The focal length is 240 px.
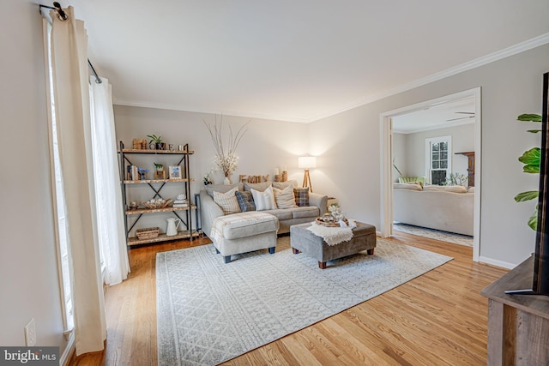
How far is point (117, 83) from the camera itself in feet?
10.8

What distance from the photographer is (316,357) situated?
1497mm

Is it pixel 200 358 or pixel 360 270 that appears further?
pixel 360 270

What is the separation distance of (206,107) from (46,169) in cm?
342

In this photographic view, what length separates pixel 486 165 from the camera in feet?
9.22

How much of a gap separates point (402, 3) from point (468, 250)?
10.7 ft

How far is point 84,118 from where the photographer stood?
5.34 ft

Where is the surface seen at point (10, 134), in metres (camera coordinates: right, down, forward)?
(-1.18, -0.22, 1.06)

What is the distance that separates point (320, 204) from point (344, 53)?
2685 millimetres

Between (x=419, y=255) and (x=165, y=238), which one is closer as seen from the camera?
(x=419, y=255)

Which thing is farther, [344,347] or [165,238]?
[165,238]

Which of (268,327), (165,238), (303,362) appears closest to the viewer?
(303,362)

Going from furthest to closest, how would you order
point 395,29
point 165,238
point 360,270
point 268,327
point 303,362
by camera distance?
point 165,238, point 360,270, point 395,29, point 268,327, point 303,362

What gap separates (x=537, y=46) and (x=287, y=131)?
3.92 metres

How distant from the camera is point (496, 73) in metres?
2.71

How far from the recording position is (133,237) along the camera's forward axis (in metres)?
3.99

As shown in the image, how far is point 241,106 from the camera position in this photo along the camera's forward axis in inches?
177

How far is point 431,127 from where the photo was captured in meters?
7.32

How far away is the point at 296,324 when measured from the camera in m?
1.82

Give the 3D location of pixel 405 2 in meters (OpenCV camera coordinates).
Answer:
(0.99, -1.36, 1.78)

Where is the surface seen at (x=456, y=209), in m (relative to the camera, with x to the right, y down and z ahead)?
(3.11, 0.45, 4.04)

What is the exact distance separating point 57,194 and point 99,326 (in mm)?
923

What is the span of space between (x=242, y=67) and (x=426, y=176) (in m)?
7.33
